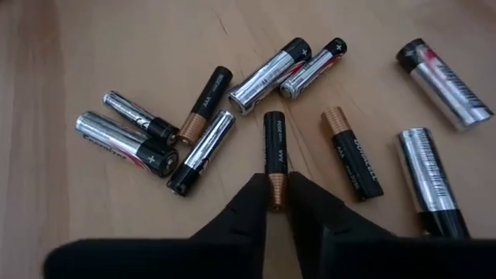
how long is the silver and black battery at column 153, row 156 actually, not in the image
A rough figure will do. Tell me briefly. Probably 5 cm.
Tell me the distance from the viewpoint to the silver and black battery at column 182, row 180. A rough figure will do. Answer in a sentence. The camera is 11 cm from the silver and black battery at column 182, row 180.
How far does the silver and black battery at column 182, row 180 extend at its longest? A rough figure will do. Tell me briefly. About 4 cm.
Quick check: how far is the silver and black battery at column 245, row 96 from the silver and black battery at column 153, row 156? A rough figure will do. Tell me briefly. Best guess: 5 cm.
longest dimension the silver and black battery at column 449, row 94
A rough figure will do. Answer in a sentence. I'd put the silver and black battery at column 449, row 94 at 5 cm.
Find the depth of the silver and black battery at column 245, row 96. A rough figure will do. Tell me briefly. Close to 12 cm.
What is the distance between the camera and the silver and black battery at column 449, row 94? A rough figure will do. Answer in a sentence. The camera is 11 cm from the silver and black battery at column 449, row 94.
